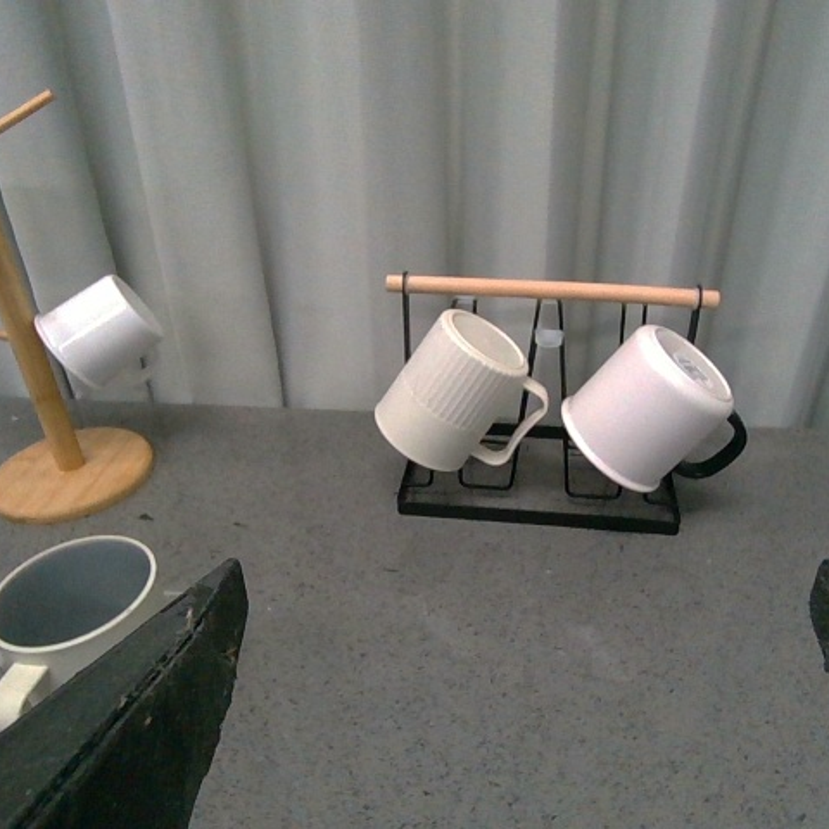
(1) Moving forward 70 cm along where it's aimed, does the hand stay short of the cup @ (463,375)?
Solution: nope
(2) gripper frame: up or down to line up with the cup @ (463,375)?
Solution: down
